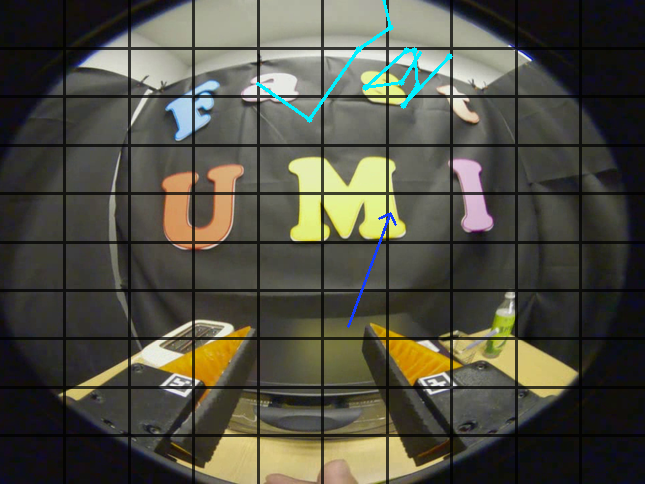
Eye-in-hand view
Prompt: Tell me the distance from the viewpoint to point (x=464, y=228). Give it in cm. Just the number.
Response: 64.1

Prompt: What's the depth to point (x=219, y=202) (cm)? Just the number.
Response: 66.0

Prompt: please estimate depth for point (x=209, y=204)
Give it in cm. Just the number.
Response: 65.9

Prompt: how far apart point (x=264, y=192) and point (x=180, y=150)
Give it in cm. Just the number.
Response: 47.0

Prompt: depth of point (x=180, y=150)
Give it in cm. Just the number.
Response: 67.3

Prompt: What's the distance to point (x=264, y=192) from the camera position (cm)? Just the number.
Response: 67.0

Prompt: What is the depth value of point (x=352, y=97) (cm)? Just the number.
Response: 69.8

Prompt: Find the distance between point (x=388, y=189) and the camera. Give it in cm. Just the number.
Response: 67.4

